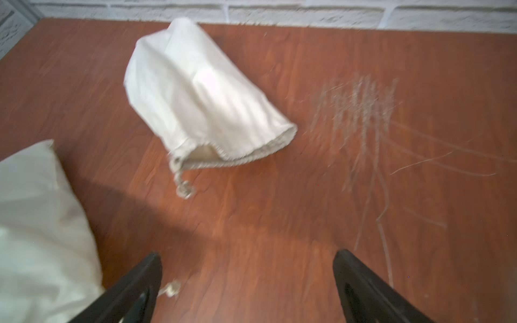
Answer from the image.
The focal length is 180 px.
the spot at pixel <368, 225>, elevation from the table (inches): 0
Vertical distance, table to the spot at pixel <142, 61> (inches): 3
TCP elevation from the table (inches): 5
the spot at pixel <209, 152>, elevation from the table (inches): 3
